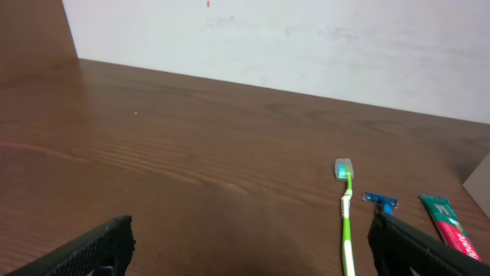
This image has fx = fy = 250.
Question: From the tips of the fingers, how far is it to the green toothbrush?
Answer: 29.7 cm

Question: Would the toothpaste tube remain out ahead of the end effector after it moves 30 cm forward? Return a boolean.
Answer: false

Question: Operator question: is the toothpaste tube to the gripper's left in this view? Return a boolean.
Answer: false

